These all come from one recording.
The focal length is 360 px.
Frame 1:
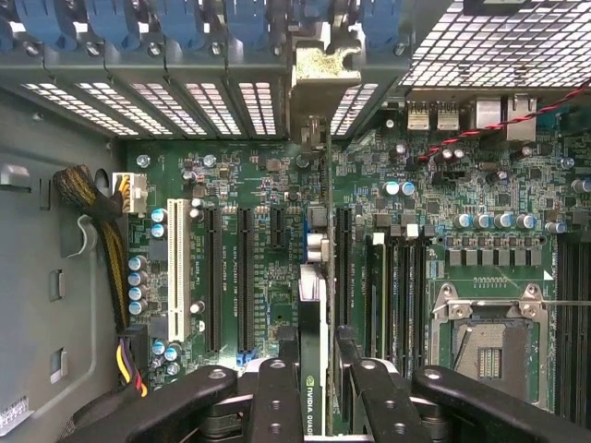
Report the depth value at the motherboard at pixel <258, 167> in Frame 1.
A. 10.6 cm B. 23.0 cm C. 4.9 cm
B.
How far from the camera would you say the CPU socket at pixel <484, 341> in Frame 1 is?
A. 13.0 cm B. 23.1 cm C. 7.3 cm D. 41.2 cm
B.
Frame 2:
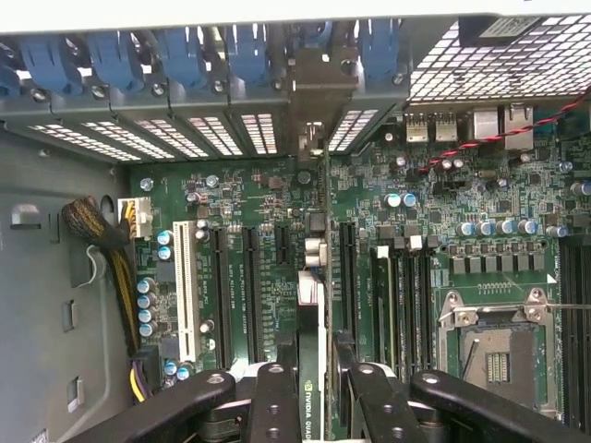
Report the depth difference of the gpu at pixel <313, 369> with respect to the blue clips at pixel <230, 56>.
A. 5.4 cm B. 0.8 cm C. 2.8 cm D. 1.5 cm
C.
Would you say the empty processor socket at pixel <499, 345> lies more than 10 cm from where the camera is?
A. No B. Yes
B.
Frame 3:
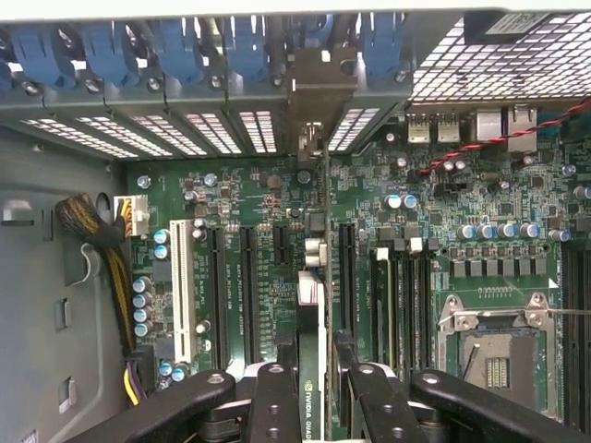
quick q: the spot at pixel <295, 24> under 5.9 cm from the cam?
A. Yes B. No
B.
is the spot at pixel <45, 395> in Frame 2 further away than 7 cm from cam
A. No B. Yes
B.
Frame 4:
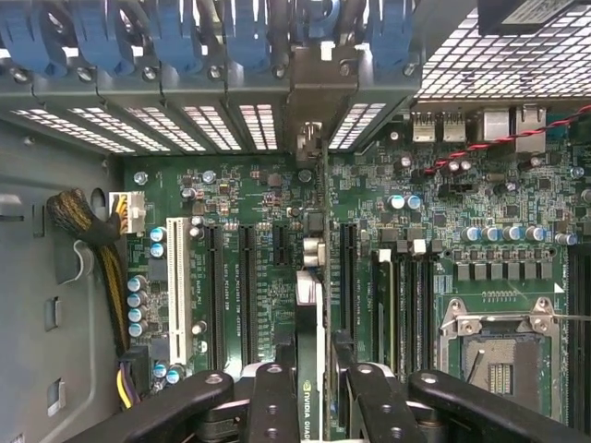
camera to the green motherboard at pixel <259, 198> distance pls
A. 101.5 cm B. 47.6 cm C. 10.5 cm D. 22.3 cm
D.
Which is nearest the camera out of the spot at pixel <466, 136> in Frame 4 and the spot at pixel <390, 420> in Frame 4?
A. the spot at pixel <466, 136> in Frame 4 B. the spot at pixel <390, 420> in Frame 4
B.
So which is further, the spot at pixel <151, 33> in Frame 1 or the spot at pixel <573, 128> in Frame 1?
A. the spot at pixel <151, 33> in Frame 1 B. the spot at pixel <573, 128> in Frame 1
B.
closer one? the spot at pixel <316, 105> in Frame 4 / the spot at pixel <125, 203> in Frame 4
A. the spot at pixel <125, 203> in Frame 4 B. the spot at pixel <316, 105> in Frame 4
B.
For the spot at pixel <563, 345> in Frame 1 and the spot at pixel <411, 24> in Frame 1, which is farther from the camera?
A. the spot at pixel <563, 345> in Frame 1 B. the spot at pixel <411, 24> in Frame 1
A.
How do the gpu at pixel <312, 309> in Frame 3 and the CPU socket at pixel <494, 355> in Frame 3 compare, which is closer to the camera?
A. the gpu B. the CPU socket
A.
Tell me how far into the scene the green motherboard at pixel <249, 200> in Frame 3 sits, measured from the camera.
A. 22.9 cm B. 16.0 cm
A.
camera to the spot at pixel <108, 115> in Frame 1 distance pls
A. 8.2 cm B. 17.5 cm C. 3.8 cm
B.
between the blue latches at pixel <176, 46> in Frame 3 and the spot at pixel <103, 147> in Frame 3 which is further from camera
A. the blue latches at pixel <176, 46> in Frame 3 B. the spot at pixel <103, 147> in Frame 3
B.
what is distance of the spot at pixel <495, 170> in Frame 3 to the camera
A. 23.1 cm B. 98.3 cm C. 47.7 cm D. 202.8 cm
A.
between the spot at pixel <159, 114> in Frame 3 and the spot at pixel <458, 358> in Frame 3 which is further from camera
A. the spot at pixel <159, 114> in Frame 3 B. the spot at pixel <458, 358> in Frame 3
B.
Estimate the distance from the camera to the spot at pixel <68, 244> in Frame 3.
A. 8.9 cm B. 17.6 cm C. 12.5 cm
B.
